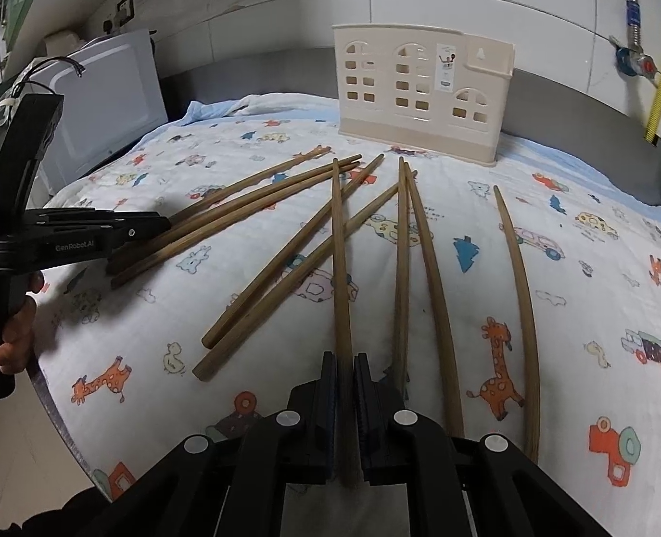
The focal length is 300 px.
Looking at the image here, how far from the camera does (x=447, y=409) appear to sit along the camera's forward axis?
108 mm

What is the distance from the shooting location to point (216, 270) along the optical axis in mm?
181

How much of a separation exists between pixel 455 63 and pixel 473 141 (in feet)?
0.286

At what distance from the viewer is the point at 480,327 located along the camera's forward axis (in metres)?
0.136

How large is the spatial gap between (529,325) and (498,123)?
22.2 cm

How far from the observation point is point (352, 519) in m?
0.079

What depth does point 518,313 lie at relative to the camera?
0.140 metres

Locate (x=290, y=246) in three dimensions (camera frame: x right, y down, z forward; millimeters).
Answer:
(-25, -14, 185)

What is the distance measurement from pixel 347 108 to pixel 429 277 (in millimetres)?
255

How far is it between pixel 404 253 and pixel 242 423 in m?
0.130

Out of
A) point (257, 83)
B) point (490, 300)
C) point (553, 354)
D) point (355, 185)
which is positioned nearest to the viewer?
point (553, 354)

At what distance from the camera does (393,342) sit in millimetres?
135

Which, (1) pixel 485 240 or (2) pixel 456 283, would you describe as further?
(1) pixel 485 240

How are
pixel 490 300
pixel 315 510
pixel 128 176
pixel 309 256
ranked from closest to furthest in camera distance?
pixel 315 510, pixel 490 300, pixel 309 256, pixel 128 176

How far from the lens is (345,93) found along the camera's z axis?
30.6 cm

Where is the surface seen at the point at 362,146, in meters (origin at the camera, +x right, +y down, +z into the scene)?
(0.035, -0.136, 0.308)

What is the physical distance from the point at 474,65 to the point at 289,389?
307 mm

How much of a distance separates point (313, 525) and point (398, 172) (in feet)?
0.869

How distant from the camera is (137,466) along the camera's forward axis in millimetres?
91

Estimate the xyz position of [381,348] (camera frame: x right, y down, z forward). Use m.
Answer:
(0.024, 0.037, 0.133)

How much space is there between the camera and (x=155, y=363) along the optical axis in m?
0.133

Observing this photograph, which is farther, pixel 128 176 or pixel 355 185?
pixel 128 176

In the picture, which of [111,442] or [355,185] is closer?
[111,442]
